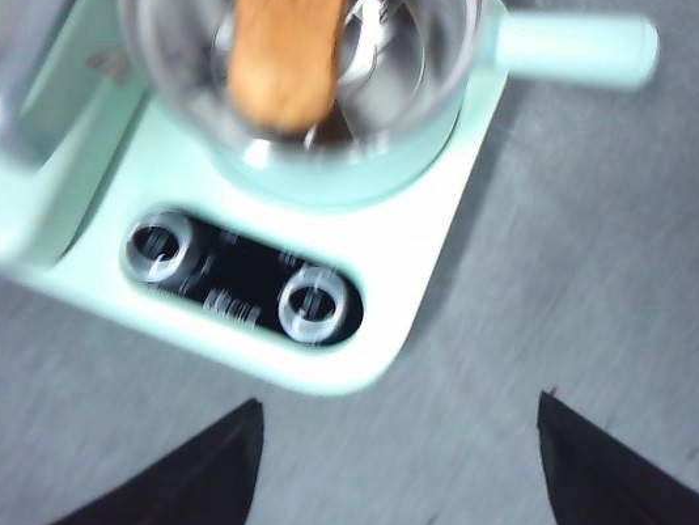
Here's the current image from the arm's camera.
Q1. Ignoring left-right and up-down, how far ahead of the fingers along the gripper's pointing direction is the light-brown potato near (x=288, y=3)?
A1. 179 millimeters

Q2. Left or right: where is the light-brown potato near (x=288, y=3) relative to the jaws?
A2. left

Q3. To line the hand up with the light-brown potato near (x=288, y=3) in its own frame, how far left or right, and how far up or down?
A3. left: 49 millimeters and up: 89 millimeters

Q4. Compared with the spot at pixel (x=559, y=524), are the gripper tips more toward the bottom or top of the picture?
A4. top

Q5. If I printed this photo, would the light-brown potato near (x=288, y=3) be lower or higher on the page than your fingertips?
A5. higher

